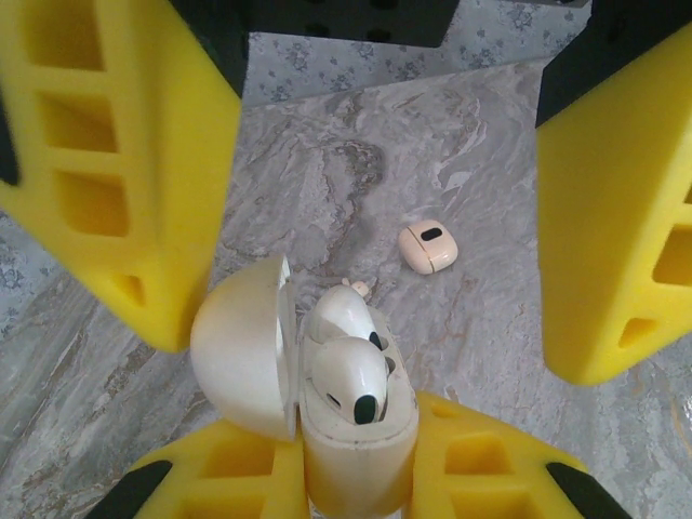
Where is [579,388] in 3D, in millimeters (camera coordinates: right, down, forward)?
(156, 85, 278)

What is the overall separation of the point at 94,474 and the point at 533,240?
16.13 inches

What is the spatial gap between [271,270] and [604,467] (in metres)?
0.267

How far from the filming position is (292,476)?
6.1 centimetres

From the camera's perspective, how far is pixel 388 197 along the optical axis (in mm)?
452

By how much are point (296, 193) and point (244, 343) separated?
1.466 feet

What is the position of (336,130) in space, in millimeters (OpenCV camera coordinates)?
(-9, -172, 565)

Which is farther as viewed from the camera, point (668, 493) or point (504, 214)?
point (504, 214)

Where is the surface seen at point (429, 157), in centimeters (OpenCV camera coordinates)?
(9.7, -11.5, 47.7)

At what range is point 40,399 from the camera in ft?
1.314

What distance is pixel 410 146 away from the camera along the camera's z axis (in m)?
0.499

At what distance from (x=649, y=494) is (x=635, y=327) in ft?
0.802

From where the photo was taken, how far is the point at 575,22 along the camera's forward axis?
0.561 metres

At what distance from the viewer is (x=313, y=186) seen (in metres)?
0.499

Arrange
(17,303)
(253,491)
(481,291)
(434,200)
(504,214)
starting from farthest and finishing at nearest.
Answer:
(17,303)
(434,200)
(504,214)
(481,291)
(253,491)

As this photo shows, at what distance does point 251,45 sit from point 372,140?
0.317 metres

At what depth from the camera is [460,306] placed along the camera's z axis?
0.343 metres

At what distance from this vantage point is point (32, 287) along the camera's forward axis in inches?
20.65

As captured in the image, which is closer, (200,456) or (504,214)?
(200,456)

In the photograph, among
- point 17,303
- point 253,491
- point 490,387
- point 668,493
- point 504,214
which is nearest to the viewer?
point 253,491

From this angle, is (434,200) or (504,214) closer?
(504,214)

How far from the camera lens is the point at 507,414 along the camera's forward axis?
0.281m
